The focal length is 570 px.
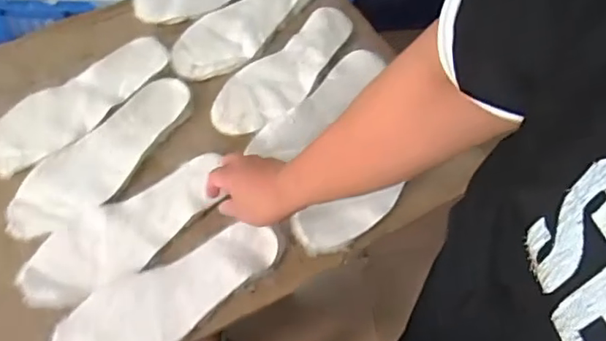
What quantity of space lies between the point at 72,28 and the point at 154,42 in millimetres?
125

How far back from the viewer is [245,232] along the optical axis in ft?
2.12

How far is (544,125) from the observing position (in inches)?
10.39

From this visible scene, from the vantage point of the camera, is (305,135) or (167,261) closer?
(167,261)

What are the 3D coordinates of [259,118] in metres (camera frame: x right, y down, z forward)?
(-0.057, -0.066, 0.740)

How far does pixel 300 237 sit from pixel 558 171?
0.42 meters

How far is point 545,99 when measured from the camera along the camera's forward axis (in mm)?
259

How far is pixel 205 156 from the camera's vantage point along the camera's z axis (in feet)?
2.27

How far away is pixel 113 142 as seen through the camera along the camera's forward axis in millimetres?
677

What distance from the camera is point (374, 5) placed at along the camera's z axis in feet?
5.22

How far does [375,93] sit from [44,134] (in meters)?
0.43

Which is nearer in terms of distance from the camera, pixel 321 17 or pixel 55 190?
pixel 55 190

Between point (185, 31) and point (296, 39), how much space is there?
155mm

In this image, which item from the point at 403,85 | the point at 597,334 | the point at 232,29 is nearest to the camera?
the point at 597,334

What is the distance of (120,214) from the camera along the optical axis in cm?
63.6

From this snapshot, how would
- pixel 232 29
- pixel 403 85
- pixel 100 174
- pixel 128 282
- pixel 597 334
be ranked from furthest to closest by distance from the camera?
pixel 232 29, pixel 100 174, pixel 128 282, pixel 403 85, pixel 597 334

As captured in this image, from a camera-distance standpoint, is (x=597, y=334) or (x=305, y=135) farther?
(x=305, y=135)

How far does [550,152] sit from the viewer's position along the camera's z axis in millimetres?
264

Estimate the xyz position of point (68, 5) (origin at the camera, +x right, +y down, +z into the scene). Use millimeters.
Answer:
(-343, -240, 829)

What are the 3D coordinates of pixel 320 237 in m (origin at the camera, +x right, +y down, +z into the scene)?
(0.019, 0.078, 0.662)

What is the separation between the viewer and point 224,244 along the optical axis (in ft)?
2.09

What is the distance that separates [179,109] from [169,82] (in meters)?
0.04

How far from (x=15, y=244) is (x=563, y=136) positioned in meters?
0.58
